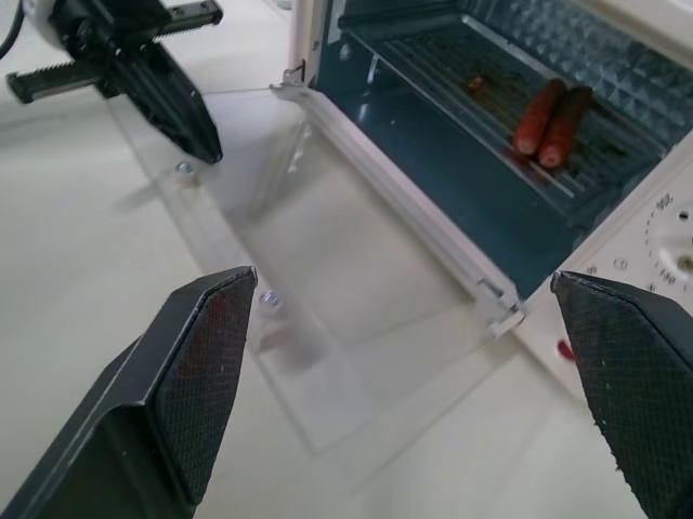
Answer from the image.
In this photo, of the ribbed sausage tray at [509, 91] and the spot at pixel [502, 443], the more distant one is the ribbed sausage tray at [509, 91].
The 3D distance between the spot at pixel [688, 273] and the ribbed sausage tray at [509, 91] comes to 0.250 m.
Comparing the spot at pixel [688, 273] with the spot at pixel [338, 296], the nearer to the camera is the spot at pixel [688, 273].
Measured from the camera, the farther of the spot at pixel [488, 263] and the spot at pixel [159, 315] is the spot at pixel [488, 263].
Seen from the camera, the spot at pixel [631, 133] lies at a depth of 0.345 m.
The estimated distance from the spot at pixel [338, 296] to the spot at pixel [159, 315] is 0.217 m.
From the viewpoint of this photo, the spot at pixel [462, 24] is 0.409 m away.
